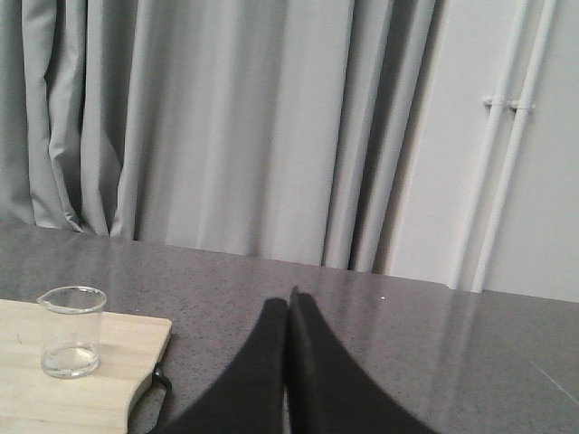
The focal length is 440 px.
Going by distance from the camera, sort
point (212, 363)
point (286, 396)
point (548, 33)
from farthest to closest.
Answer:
point (548, 33)
point (212, 363)
point (286, 396)

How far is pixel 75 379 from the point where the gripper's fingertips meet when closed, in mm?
321

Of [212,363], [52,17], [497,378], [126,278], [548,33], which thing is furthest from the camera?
[548,33]

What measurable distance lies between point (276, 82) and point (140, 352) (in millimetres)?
522

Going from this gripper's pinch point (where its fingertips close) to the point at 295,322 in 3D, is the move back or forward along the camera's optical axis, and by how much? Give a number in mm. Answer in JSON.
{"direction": "back", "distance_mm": 20}

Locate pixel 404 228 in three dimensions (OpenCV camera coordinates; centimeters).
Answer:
(21.0, 3.9, 83.0)

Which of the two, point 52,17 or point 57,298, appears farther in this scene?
point 52,17

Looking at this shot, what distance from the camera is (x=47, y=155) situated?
74.5cm

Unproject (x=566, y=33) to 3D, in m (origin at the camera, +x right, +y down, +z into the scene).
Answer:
(0.481, -0.306, 0.783)

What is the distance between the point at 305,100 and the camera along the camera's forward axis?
2.555ft

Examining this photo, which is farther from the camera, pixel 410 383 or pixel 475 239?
pixel 475 239

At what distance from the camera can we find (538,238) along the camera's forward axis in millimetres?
848

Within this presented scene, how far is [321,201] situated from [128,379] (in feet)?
1.614

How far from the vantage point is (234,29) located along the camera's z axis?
0.733 m

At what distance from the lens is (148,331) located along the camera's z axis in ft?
1.496

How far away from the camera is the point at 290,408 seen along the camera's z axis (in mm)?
97

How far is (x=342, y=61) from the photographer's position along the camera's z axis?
2.481 feet

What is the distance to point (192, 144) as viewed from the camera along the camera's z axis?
0.796 m

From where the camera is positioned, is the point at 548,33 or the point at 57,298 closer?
the point at 57,298

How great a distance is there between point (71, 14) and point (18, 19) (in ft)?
0.298

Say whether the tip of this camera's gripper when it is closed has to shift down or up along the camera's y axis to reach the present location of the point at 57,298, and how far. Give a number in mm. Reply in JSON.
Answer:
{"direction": "down", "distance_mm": 44}

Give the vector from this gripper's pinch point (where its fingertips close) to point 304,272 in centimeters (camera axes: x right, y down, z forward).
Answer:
(2.0, 8.2, 65.6)

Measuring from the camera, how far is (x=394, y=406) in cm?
6.8

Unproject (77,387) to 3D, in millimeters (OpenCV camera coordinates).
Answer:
(-170, 142, 353)

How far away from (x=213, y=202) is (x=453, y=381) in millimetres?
480

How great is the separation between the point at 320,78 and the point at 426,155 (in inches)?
9.31

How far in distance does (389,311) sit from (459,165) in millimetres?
317
